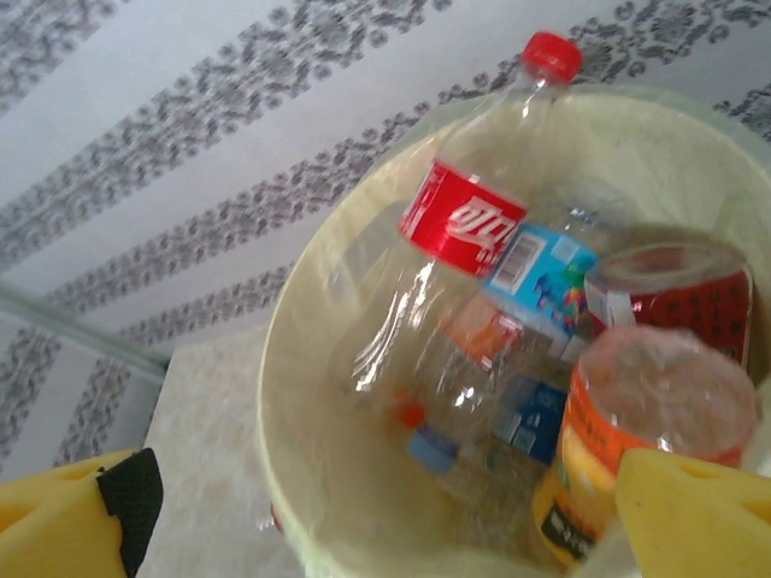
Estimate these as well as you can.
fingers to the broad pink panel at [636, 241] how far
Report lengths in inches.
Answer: This photo doesn't show any broad pink panel.
how far from the plastic bottles at [464, 223] are the gripper tips right now
Report lengths in inches.
Answer: About 6.9 inches.
